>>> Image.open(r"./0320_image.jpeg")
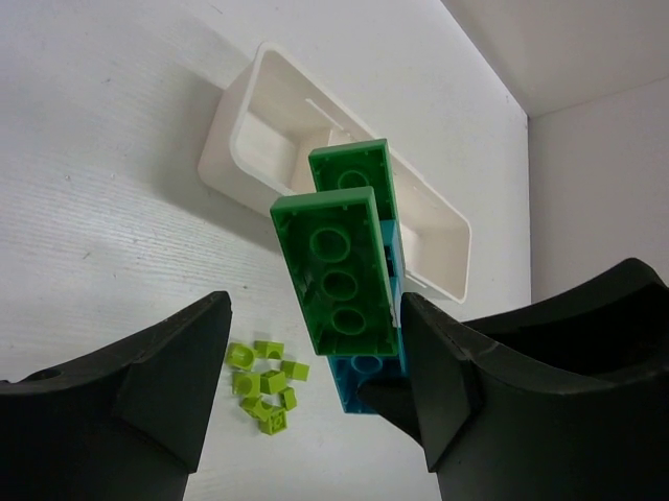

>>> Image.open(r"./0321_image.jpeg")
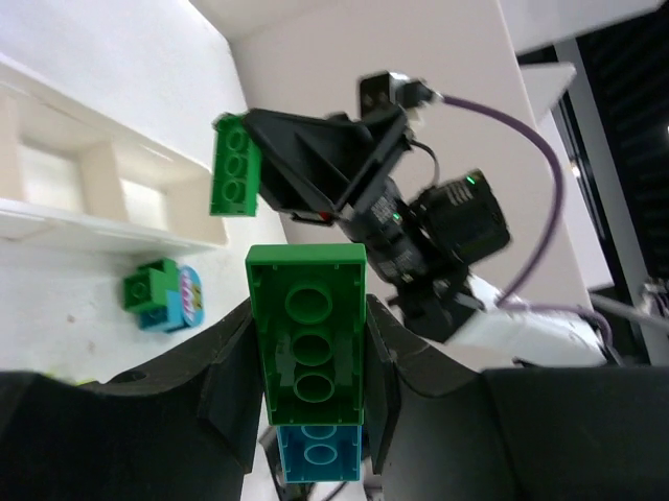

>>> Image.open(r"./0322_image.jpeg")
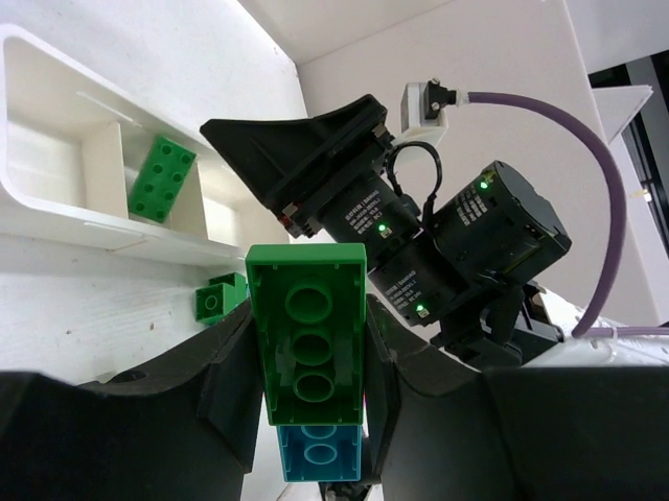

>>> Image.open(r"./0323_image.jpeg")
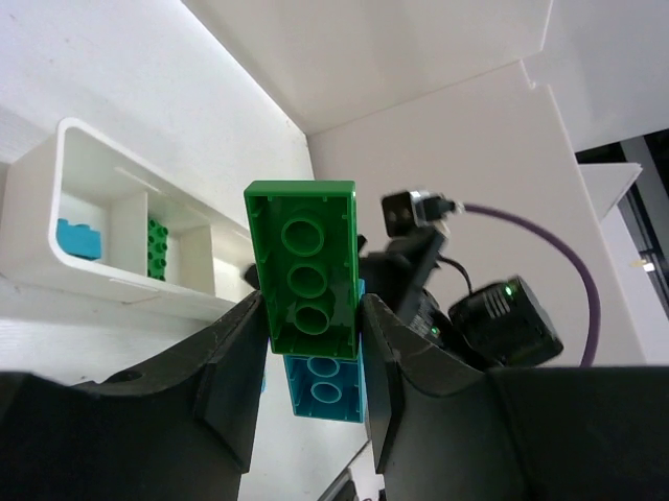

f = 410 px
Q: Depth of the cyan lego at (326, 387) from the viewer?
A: ~16.9 centimeters.
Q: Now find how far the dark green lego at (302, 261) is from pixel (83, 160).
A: ~23.0 centimeters.
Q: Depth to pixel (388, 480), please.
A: ~8.0 centimeters.
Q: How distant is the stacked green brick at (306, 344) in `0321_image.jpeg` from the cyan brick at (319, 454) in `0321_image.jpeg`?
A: ~5.5 centimeters.
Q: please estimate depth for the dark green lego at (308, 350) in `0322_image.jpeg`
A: ~12.5 centimeters.
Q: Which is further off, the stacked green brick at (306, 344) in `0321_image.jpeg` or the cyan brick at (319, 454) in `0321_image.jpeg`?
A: The cyan brick.
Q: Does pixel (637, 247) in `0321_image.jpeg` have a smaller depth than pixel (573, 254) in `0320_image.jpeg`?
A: No.
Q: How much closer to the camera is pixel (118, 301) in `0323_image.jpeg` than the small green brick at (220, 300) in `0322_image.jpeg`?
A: 5.1 centimeters.
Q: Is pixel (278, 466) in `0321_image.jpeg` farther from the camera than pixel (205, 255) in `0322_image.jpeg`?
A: Yes.
